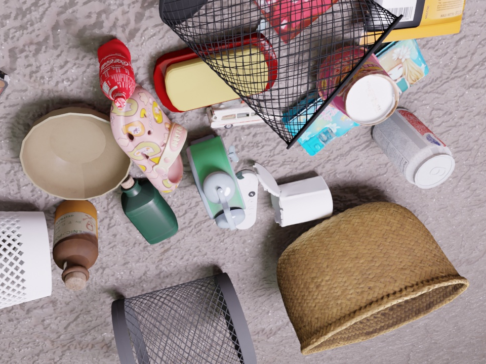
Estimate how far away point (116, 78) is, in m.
0.55
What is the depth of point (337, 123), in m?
0.71
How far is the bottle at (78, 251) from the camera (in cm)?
72.2
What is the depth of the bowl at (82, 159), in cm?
67.6
